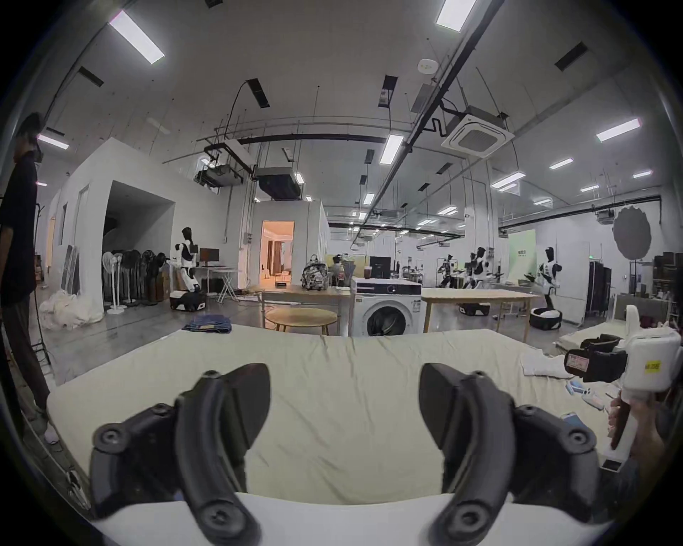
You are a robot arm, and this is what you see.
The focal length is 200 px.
In the comparison between the spot at pixel [400, 98] and the spot at pixel [174, 294], the closer to the camera is the spot at pixel [174, 294].
The scene depth at the spot at pixel [387, 266] is 8.30 m.
The real-world distance between the spot at pixel [242, 219] and the spot at pixel [387, 266] is approximately 5.80 m.
In camera coordinates, the spot at pixel [381, 160] has a depth of 4.20 m.
